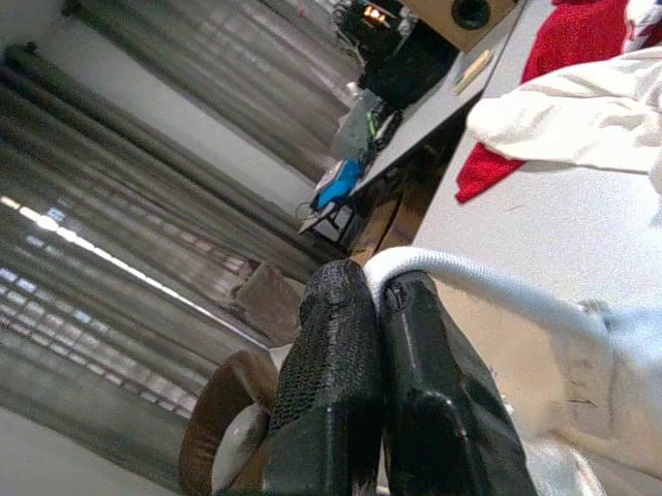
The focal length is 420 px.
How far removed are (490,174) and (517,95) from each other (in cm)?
12.2

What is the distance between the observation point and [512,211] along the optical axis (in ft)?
1.90

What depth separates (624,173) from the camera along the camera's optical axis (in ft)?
1.42

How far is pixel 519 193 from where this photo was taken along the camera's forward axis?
58.6 cm

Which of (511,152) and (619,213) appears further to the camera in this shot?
(511,152)

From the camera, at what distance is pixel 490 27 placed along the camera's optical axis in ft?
3.94

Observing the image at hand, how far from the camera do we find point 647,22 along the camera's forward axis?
45.2 centimetres

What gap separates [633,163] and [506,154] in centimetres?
22.1

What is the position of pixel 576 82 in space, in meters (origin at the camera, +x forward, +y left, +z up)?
(0.524, -0.309, 0.210)

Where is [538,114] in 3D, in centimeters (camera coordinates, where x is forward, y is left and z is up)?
(57.3, -28.5, 18.5)

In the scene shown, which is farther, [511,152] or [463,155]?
[463,155]

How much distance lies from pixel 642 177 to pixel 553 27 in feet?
0.97

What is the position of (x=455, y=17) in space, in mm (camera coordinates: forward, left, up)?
(1257, -376, 700)

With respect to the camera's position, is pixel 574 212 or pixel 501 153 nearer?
pixel 574 212

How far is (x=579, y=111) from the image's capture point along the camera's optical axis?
51.0 centimetres

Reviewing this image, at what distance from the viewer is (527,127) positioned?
0.59 meters

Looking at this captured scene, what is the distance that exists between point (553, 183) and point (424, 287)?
52.8cm

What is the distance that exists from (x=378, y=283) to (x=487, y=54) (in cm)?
116.1

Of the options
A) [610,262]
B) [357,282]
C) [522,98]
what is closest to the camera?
[357,282]

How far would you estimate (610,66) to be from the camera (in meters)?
0.48

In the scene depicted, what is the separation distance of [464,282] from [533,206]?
1.650 ft

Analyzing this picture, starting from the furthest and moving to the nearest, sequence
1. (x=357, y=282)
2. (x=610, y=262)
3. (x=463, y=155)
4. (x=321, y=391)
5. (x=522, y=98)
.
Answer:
(x=463, y=155), (x=522, y=98), (x=610, y=262), (x=357, y=282), (x=321, y=391)

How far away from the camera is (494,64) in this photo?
98.5cm
